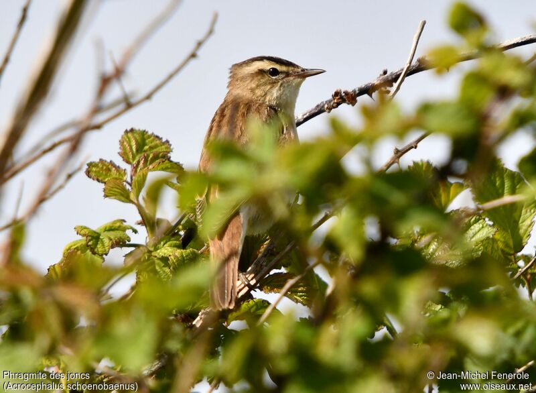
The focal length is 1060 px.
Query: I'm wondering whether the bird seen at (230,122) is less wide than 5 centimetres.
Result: yes
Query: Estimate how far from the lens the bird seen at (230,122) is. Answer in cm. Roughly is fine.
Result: About 43 centimetres.
